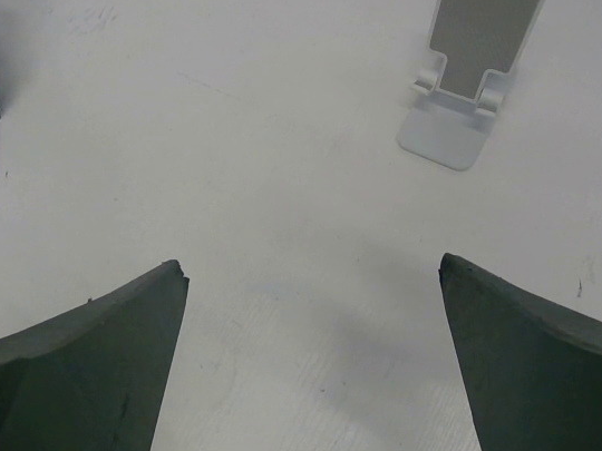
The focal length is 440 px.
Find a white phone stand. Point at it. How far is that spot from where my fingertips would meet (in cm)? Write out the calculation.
Where the fingertips would meet: pixel (312, 268), depth ≈ 14.9 cm
White phone stand: pixel (489, 2), depth ≈ 28.0 cm
Ahead = object depth - fingertip depth = 28.0 - 14.9 = 13.1 cm
Right of the fingertips ≈ 11.4 cm
Down from the fingertips ≈ -15.7 cm
Total distance = √(ahead² + right² + down²) = √(13.1² + 11.4² + (-15.7)²) = 23.4 cm
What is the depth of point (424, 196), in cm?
35.2
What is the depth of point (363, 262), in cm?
34.4
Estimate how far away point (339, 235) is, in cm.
35.5
